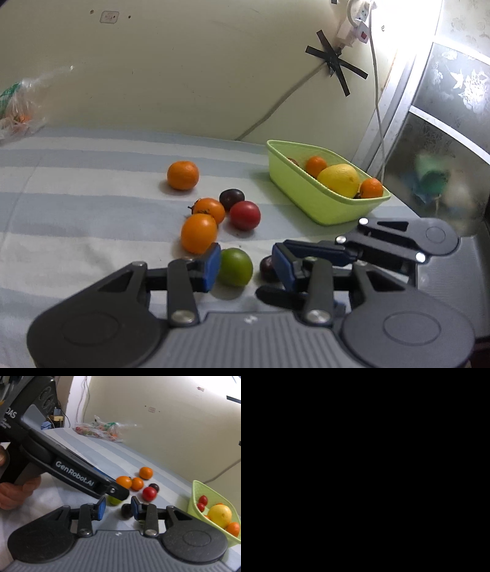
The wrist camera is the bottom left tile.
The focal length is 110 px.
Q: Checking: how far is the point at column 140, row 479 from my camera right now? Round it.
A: 24 centimetres
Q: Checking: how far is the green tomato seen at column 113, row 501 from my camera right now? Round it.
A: 19 centimetres
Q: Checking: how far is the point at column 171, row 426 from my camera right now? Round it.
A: 41 centimetres
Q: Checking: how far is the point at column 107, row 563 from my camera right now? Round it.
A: 3 centimetres
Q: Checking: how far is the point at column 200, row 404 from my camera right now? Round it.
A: 29 centimetres
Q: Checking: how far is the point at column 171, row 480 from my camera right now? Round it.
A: 34 centimetres
